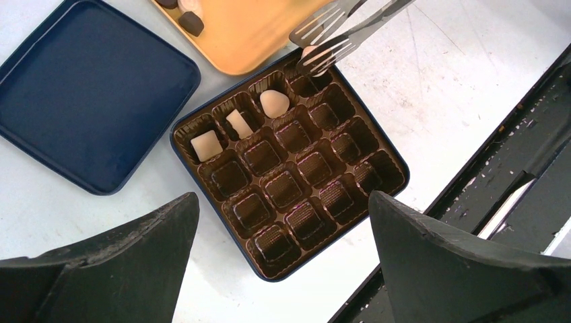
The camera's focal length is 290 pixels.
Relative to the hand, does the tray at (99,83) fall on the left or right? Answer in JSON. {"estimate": "left"}
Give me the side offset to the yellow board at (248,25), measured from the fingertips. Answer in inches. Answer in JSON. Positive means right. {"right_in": -1.8}
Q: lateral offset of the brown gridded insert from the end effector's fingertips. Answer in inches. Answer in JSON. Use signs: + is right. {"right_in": 0.3}
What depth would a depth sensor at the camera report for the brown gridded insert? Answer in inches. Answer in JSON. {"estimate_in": 12.8}
